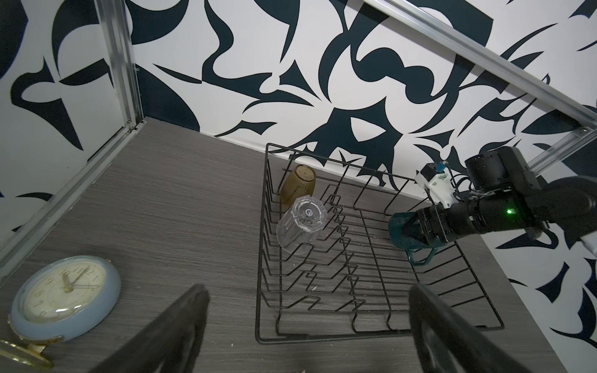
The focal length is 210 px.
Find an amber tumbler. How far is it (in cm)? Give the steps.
Pixel: (299, 184)
Edges: (280, 193), (315, 175)
Size in the image = sqrt((315 - 280)^2 + (193 - 175)^2) = 39 px
Physical size ≈ 9.0 cm
Depth = focal length * physical size / size in the image = 210 * 9.0 / 39 = 48.5 cm
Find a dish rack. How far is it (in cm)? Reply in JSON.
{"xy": [332, 293], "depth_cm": 41.6}
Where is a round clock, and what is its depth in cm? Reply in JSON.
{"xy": [67, 297], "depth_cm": 24.3}
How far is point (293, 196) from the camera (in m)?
0.457
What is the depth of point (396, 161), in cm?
69.9
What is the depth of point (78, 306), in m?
0.241
